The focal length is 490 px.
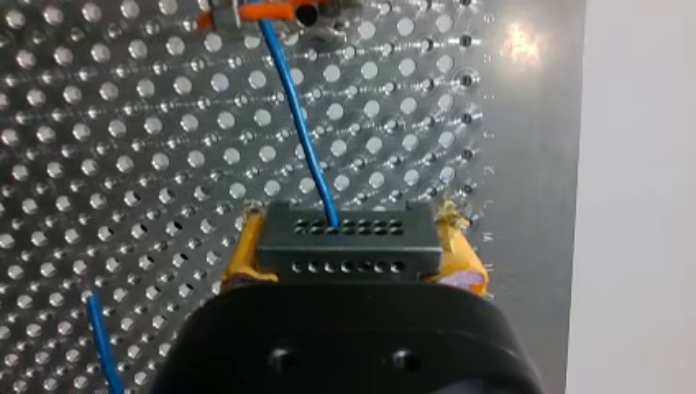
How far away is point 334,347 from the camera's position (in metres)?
0.076

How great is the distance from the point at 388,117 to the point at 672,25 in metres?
0.158

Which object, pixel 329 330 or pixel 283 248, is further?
pixel 283 248

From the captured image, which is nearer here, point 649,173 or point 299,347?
point 299,347

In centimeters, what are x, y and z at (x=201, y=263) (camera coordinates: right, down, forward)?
(-8.7, 3.6, 29.5)

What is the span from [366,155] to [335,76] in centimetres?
4.6

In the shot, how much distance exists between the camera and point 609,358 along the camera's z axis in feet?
1.062

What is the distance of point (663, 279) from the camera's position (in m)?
0.308

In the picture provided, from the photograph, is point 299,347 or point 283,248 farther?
point 283,248

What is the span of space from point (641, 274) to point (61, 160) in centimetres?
35.1

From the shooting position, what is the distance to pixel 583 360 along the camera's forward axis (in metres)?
0.323

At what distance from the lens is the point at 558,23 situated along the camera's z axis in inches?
9.99

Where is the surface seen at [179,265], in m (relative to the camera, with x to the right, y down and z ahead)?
(-0.100, 0.037, 0.296)

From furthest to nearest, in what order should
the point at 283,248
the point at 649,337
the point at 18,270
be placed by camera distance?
the point at 649,337 → the point at 18,270 → the point at 283,248

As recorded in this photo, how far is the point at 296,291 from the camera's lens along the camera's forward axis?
87 millimetres

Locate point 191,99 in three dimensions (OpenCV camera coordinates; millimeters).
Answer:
(-84, -56, 267)

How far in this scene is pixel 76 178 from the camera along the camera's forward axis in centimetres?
28.0

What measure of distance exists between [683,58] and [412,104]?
149 mm

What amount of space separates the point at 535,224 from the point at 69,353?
300 mm

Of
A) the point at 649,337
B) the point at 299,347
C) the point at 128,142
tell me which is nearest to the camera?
the point at 299,347

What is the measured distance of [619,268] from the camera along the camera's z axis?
30.4 centimetres

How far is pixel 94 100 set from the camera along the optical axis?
26.8 cm

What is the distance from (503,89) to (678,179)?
0.122 meters
